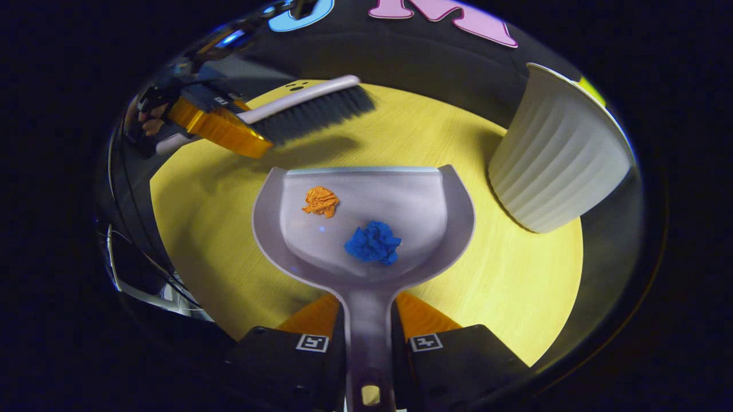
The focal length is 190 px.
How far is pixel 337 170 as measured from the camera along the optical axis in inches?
7.33

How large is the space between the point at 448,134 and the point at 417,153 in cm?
10.2

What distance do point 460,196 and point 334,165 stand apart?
0.536ft

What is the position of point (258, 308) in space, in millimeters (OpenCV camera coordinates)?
(-113, 116, 139)

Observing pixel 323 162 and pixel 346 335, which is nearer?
pixel 346 335

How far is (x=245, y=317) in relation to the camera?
13.1 centimetres

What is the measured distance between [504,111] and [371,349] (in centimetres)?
55.6

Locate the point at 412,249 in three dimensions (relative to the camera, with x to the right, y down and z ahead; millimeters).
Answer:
(41, 40, 161)

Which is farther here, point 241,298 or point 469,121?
point 469,121

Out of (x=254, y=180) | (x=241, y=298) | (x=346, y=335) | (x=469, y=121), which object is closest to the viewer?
(x=346, y=335)

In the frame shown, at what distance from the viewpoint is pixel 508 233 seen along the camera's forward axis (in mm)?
185

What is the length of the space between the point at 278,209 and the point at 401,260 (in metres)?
0.14

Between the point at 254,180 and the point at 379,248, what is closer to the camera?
the point at 379,248

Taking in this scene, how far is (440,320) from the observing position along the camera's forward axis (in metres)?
0.08

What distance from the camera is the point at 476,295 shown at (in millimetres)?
149

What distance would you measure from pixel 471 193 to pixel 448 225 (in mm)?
88

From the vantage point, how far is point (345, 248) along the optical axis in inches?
6.38

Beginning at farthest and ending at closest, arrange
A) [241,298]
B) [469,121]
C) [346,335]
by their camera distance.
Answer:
1. [469,121]
2. [241,298]
3. [346,335]

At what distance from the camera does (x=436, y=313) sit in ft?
0.30

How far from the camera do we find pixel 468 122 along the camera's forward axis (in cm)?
31.8

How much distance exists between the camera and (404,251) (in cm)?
16.0

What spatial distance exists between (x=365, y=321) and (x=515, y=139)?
255 millimetres

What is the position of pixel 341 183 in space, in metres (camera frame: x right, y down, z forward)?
(-0.027, -0.031, 0.187)
